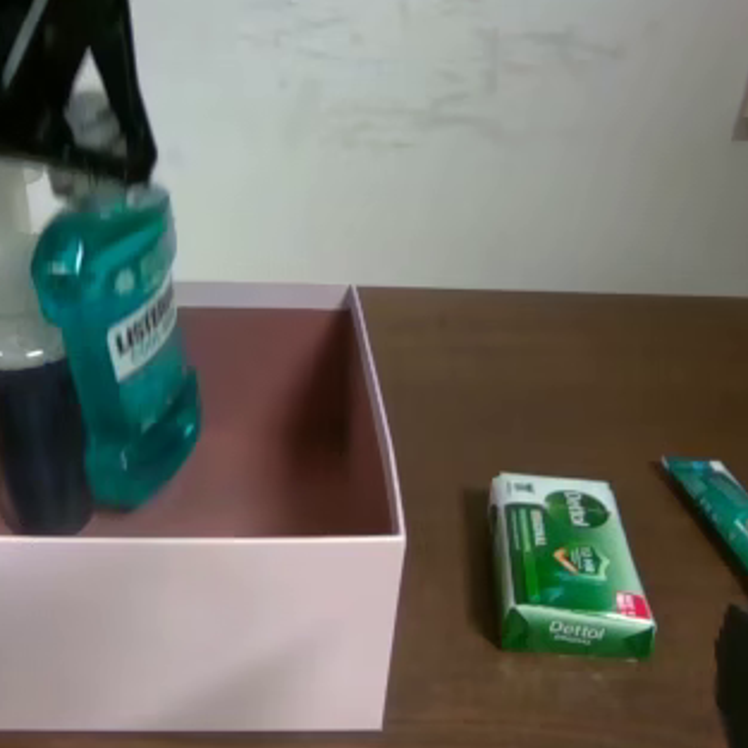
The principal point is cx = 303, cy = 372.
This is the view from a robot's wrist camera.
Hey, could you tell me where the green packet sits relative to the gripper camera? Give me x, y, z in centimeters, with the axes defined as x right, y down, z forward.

(10.5, 8.2, 30.8)

